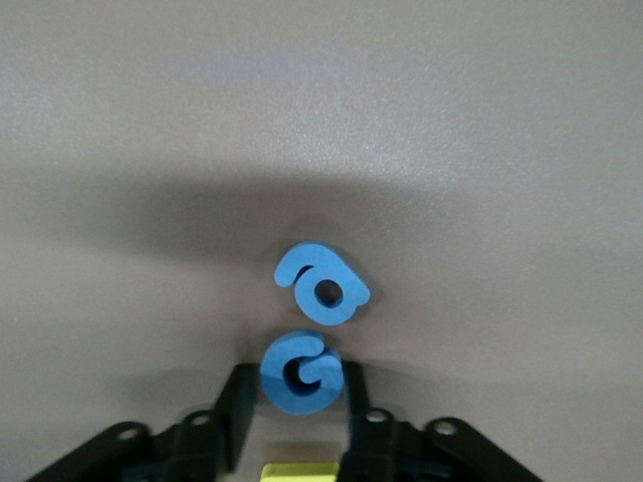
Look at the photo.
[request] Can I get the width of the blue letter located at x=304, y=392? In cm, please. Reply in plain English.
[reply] For the blue letter located at x=304, y=392, the width is 3.0 cm.
